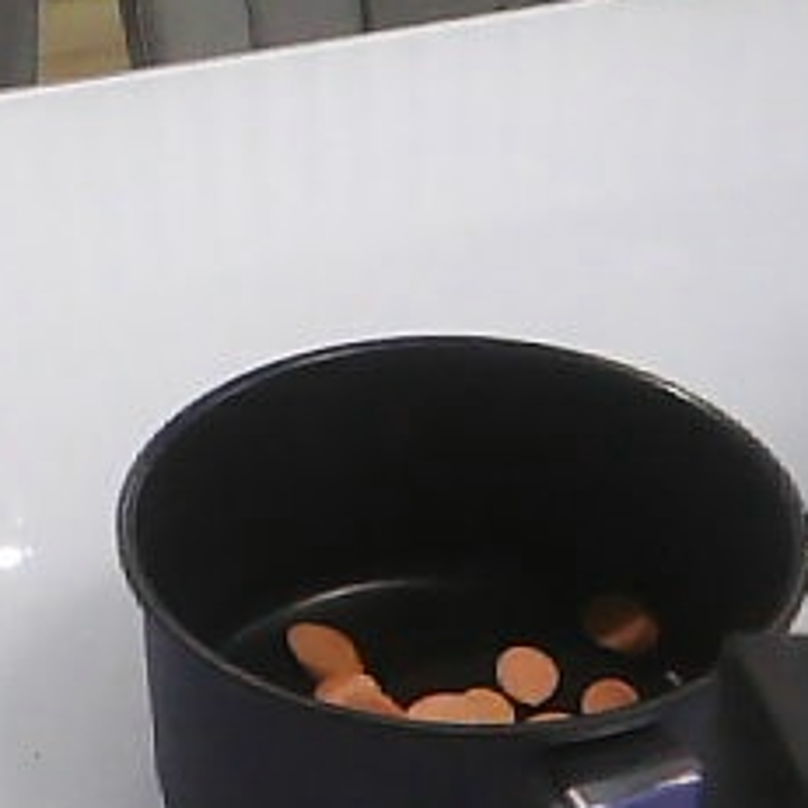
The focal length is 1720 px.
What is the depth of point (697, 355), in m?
0.66
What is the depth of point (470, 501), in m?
0.52
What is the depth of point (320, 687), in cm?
48.9
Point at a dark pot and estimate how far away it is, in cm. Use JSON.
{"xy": [431, 494], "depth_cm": 51.7}
